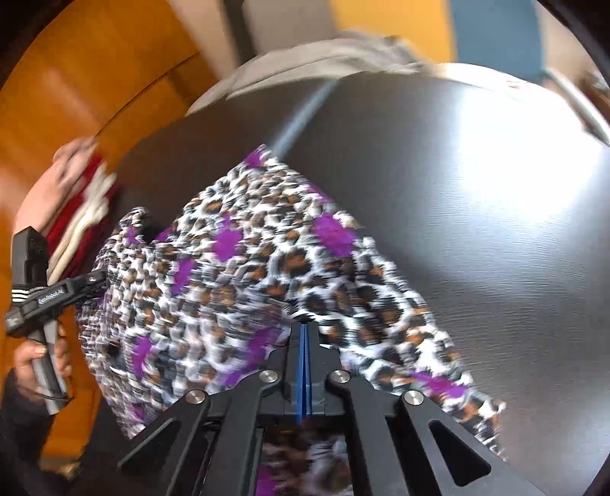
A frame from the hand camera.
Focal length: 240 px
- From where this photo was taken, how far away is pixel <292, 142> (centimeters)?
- Depth: 22.0 centimeters.
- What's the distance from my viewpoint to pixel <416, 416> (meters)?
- It's about 0.053 meters away.
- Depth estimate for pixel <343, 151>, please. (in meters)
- 0.189 meters, roughly.
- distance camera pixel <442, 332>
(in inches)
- I'd estimate 4.0 inches.
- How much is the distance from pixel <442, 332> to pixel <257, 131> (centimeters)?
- It comes to 29.2 centimeters.
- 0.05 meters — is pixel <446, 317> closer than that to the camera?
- no
